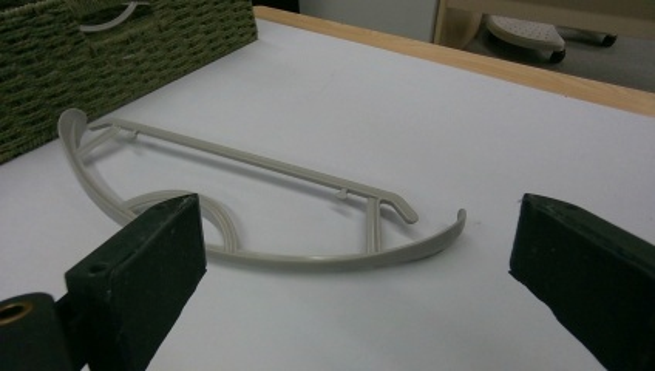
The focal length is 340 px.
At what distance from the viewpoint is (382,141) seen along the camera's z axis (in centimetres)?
33.0

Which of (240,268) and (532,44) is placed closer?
(240,268)

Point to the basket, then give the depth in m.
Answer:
[47, 70], 0.337 m

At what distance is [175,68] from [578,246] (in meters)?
0.473

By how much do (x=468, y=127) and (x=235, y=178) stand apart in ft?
0.765

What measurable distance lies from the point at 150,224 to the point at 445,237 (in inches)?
7.91

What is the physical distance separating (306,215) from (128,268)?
0.210 metres

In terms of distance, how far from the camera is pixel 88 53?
357 millimetres

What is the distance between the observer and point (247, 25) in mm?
497

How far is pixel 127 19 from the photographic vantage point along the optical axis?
14.81 inches

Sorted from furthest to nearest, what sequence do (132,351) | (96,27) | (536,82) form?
(536,82) > (96,27) > (132,351)

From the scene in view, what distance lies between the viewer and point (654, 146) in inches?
11.80

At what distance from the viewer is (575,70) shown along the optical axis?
1527 mm

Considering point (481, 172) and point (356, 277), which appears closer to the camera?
point (356, 277)

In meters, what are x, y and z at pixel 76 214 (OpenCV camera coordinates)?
(-0.216, 0.025, 0.287)

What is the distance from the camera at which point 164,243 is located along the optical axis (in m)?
0.072

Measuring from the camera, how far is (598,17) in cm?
108.5

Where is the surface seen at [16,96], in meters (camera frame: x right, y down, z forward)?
(-0.304, -0.087, 0.327)
